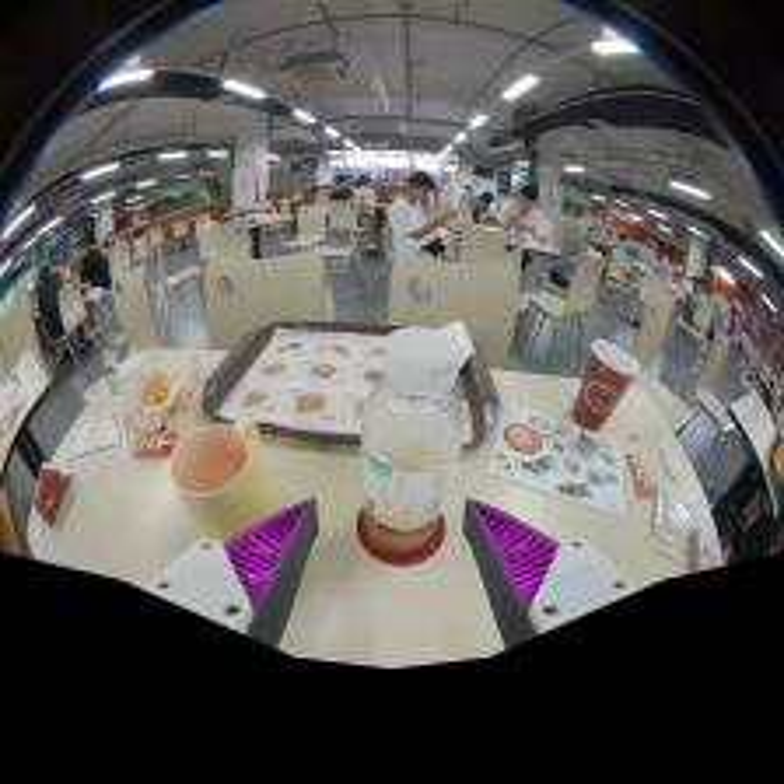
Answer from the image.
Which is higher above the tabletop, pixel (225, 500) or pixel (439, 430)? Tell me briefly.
It's pixel (439, 430).

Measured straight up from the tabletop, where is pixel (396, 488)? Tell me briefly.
Its height is 124 mm.

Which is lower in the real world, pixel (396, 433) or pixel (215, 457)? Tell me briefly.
It's pixel (215, 457).

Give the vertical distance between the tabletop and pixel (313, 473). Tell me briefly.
Its height is 0 mm.

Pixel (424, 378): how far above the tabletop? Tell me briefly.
Its height is 200 mm.

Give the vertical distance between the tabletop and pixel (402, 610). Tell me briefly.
It's 0 mm up.

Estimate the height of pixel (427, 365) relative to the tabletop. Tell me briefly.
Its height is 207 mm.

